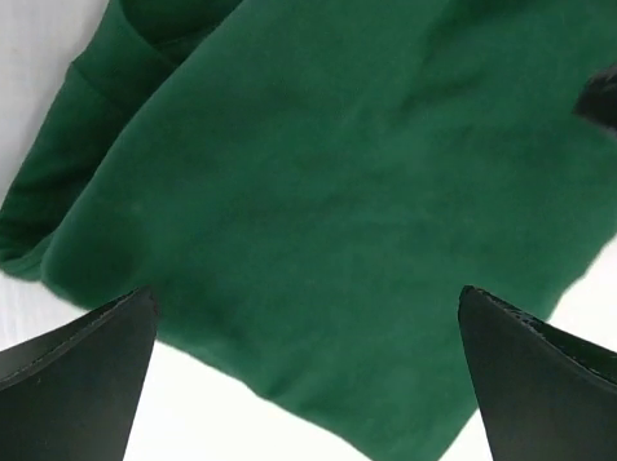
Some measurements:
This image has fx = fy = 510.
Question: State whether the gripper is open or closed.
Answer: It is open.

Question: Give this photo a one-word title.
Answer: Fabric

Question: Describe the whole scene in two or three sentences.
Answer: A dark green piece of fabric lies loosely folded on a white surface, filling most of the view. Two dark gripper fingers reach in from the lower left and lower right corners. Part of another dark object shows at the right edge.

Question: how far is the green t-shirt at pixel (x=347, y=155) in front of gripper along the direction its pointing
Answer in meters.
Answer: roughly 0.067 m

